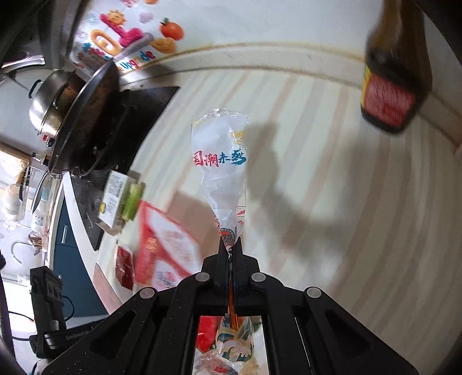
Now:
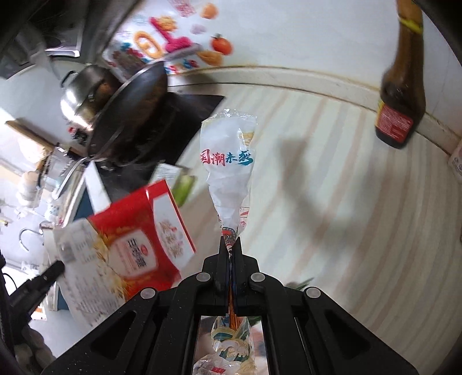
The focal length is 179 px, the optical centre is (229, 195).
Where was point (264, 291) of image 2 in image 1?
on the gripper
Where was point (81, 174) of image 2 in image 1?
[60, 180]
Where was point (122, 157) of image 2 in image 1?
[80, 166]
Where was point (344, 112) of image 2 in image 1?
[319, 91]
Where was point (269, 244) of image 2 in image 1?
hidden
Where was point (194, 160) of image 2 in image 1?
[144, 164]
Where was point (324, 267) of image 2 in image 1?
hidden
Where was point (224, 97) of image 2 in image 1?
[179, 87]
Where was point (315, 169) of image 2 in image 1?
[277, 168]
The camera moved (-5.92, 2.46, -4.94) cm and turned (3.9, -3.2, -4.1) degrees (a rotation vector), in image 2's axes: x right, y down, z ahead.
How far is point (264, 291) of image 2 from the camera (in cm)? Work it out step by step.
In image 1: it moves with the camera, so can't triangulate
Estimated depth ≈ 7.0 cm
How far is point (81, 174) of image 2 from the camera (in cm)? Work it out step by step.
In image 1: (60, 180)
Lens distortion: too large to triangulate
Estimated depth ≈ 77.5 cm
